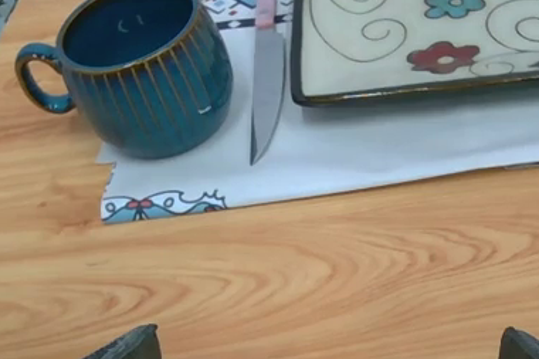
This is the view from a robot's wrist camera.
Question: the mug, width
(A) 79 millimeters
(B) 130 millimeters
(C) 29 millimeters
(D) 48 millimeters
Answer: A

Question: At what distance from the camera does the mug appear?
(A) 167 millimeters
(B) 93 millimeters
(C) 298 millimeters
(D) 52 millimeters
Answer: C

